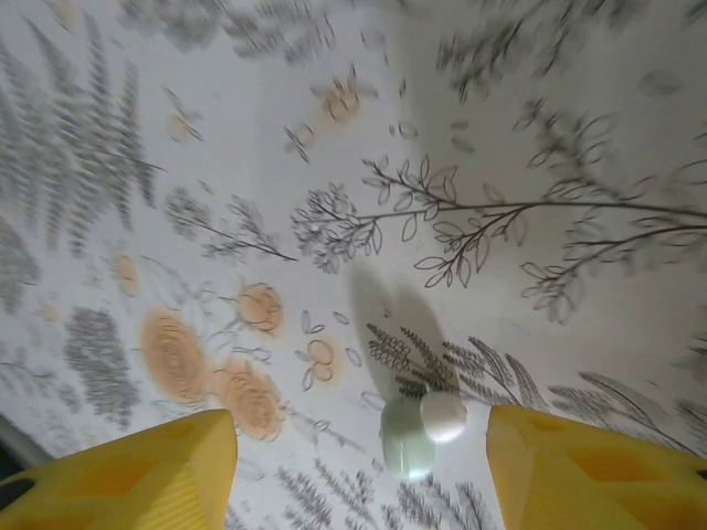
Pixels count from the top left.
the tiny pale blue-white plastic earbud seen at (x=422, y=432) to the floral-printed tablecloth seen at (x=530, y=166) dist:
7.1 centimetres.
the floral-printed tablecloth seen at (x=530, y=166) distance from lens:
9.2 centimetres.
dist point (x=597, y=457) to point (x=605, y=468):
0.3 centimetres.
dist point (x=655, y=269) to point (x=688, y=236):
0.8 centimetres.
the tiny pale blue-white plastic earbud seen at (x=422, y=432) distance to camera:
11.2 centimetres.
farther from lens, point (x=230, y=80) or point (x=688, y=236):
Point (x=230, y=80).
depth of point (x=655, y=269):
8.5 centimetres.
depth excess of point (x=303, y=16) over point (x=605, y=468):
3.9 centimetres.
